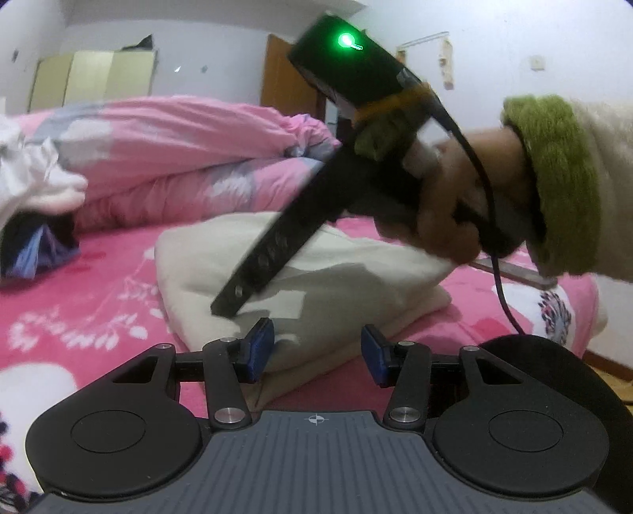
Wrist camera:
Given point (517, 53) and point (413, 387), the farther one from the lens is point (517, 53).
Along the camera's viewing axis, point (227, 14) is 1971 mm out.
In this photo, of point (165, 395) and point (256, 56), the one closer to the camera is point (165, 395).
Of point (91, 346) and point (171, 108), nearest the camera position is point (91, 346).
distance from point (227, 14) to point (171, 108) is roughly 2460 mm
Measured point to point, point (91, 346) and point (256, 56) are 2953 mm apart.
